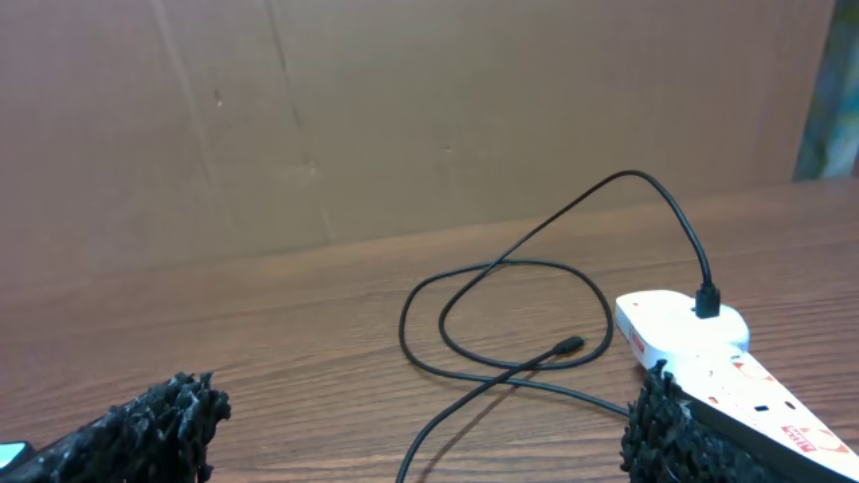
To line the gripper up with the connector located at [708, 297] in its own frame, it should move 7.2 inches right and 3.2 inches down.
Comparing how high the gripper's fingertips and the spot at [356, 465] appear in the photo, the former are higher.
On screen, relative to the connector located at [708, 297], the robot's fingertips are lower.
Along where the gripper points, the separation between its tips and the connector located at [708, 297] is 6.7 inches.
